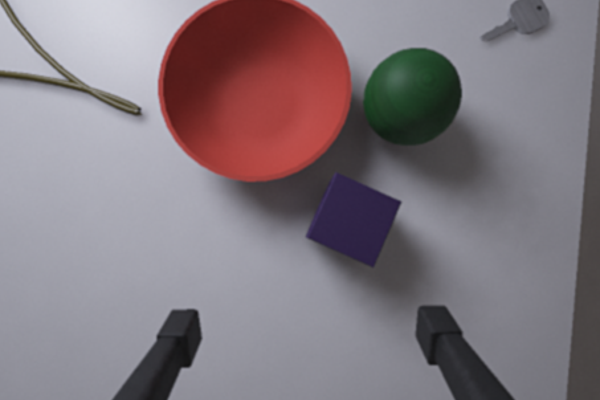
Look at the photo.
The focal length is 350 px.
The fingertips would draw level with the block after a forward move of 74 millimetres.
Along its own axes, the gripper should go toward the spot at pixel 292,207 by 9 millimetres left and 7 millimetres up.
Considering the ball and the bowl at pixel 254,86, the one nearest the gripper tips turns out to be the ball.
The gap between the jaw tips and the key is about 257 millimetres.
In the wrist camera view, aligning the jaws with the block takes a move of 27 millimetres right and 14 millimetres up.
The straight-line distance between the gripper tips and the spot at pixel 390,335 is 124 millimetres.
The TCP must translate sideways to align with the spot at pixel 335,367, by 21 millimetres right.
